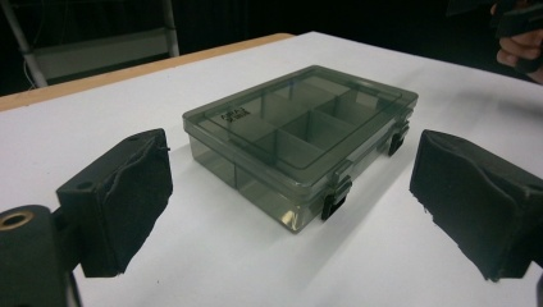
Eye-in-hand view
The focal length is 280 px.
### From the camera, how far is point (428, 68) in centimeters? Roughly is fine.
53 cm

### Depth of point (387, 95) from the viewer in centimeters? Roughly is fine.
30 cm

### point (80, 46) vs point (441, 251), which is further away
point (80, 46)

### dist point (441, 251) to point (83, 201) in centimeters? Roughly is fine.
22 cm

### What's the depth of point (315, 88) in this frame in centimeters? Roughly is fine.
31 cm

### Distance, point (103, 238) to point (315, 88) in centimeters? Roughly is fine.
28 cm

